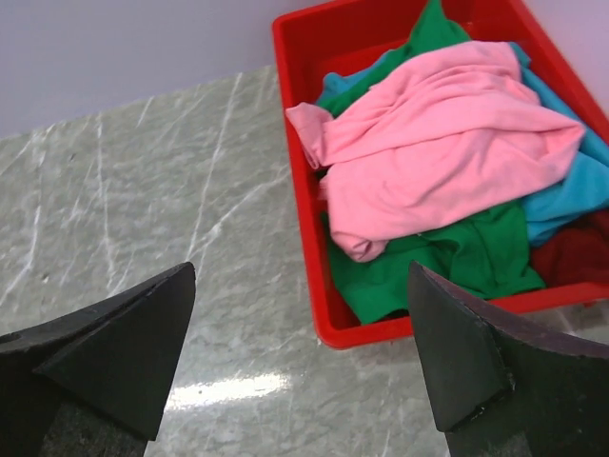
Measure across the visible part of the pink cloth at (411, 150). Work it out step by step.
Real span ~ 23.4 cm
Edge pixels: (321, 187), (538, 99)
Apparent span = sqrt((538 - 321)**2 + (187 - 99)**2) = 234 px
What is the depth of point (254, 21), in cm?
51.6
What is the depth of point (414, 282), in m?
0.138
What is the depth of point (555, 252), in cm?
32.0
